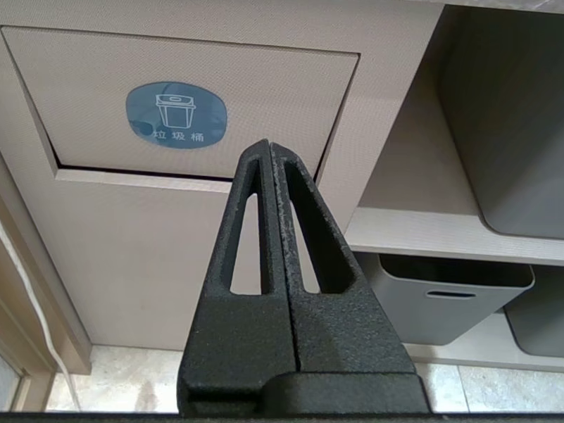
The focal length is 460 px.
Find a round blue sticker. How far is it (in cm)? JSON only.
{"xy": [174, 110], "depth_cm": 44.5}
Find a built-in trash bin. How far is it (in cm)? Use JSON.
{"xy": [441, 295], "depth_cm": 73.7}
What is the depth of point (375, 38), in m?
0.360
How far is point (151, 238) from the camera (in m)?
0.614
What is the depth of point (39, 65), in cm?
40.2
